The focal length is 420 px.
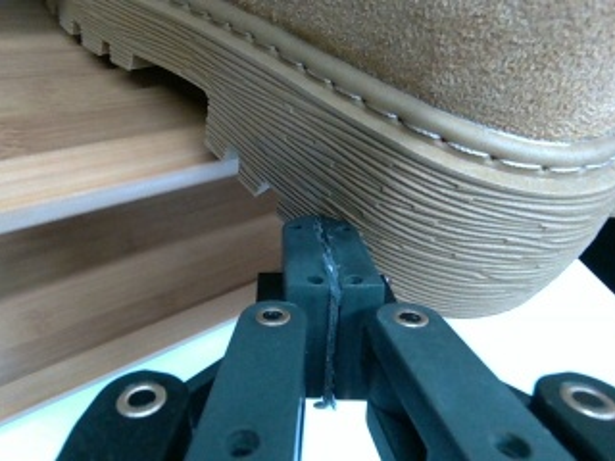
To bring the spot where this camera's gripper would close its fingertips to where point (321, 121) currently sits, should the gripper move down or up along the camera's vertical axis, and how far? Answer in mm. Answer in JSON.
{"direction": "up", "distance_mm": 33}

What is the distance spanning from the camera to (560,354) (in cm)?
41.8

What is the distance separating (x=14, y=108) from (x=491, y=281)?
0.525ft

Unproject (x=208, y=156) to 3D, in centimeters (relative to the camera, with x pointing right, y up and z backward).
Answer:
(-3.5, 2.6, -14.6)

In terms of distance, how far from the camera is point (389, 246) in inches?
4.27

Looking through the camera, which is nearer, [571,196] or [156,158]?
[571,196]

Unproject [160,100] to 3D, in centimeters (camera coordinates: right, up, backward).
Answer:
(-5.9, 5.2, -16.5)

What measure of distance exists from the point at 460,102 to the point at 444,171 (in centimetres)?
1.4

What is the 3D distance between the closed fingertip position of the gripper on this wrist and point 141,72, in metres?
0.121

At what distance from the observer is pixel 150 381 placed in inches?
2.31

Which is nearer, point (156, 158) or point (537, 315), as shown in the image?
point (156, 158)

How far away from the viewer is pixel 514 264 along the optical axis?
11.2 centimetres

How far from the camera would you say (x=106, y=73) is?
0.164 metres

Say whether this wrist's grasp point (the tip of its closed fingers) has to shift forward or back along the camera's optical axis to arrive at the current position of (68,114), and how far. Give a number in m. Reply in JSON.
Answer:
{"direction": "forward", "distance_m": 0.030}

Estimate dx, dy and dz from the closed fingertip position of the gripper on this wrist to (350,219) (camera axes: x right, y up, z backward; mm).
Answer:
(9, 10, 0)

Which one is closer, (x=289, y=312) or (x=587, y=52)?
(x=289, y=312)

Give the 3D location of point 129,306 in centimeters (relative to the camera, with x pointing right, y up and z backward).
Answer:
(-12.9, -5.5, -29.5)

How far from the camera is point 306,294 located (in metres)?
0.081

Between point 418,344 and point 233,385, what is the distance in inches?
1.17

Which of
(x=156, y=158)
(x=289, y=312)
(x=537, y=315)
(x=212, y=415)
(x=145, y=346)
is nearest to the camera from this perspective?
(x=212, y=415)

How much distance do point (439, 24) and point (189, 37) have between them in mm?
71

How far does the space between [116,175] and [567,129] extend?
0.121 metres

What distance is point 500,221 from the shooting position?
9.4cm

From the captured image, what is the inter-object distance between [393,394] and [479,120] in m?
0.057

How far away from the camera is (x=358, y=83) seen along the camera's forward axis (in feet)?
0.305

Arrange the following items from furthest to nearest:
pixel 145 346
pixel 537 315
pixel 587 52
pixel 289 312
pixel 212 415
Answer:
pixel 537 315
pixel 145 346
pixel 587 52
pixel 289 312
pixel 212 415

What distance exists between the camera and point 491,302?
12.1 centimetres
